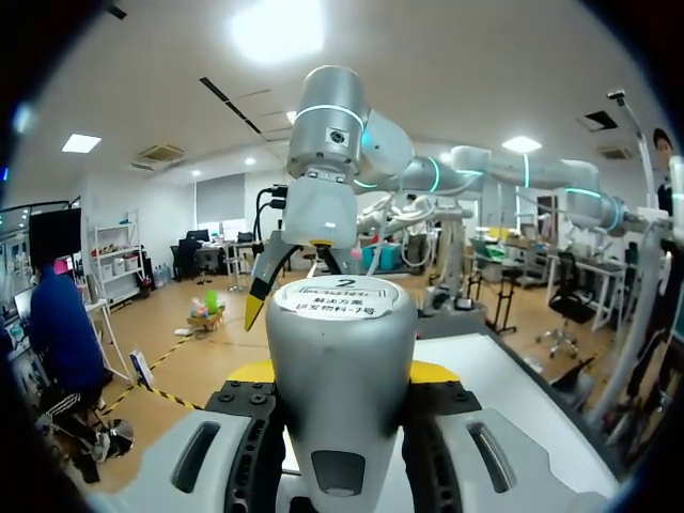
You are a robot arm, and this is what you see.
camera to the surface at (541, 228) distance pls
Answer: 3.6 meters
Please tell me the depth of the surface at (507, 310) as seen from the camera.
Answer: 1.8 meters
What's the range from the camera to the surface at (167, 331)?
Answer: 2.0 meters
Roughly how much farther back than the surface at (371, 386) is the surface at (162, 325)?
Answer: 2.0 meters
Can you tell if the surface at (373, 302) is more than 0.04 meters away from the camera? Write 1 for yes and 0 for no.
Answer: 1
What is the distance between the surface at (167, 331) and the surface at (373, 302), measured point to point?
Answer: 3.0 meters
